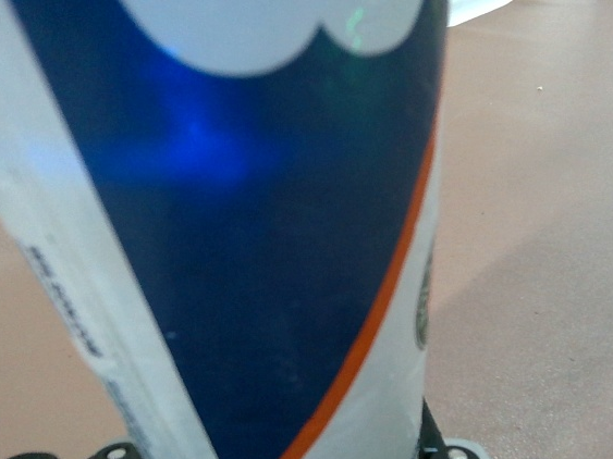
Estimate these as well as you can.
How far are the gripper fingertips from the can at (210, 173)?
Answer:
about 5.4 inches
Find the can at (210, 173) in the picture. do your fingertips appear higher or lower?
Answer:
lower
